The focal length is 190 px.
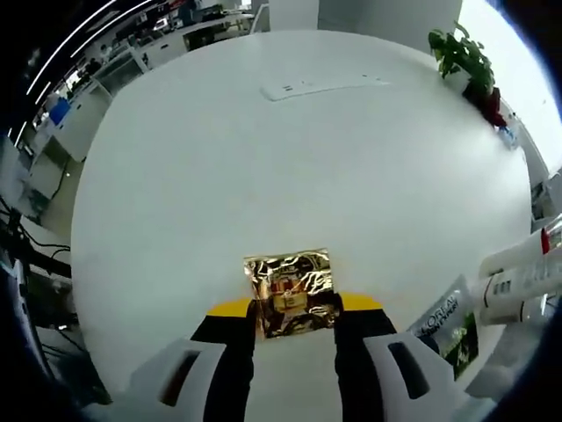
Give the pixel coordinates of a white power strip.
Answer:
[320,86]

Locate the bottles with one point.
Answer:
[518,277]

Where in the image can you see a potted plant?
(464, 57)

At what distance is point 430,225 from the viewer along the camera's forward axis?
167 mm

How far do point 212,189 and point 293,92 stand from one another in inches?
8.21

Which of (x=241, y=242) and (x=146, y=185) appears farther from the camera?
(x=146, y=185)

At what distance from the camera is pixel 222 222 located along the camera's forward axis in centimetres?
17.4

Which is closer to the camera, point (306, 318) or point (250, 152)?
point (306, 318)

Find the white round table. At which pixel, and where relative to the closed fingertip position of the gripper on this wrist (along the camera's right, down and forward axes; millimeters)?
(263,167), offset (-21, -98, 75)

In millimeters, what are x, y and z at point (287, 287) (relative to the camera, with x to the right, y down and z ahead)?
(2, 51, 117)

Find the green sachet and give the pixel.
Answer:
[452,321]

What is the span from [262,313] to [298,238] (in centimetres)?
7.6

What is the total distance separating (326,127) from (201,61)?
0.466m

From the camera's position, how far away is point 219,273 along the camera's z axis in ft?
0.506

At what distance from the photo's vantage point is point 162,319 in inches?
5.22

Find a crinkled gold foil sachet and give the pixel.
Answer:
[290,289]

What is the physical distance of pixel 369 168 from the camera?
19.8cm

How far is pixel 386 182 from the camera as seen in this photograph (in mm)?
190

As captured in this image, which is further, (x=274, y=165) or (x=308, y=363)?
(x=274, y=165)

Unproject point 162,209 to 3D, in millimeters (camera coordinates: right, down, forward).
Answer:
(-141, -1, 181)

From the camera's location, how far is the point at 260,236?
0.168 m

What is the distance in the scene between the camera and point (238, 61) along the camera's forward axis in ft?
1.131

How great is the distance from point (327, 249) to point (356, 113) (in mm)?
211
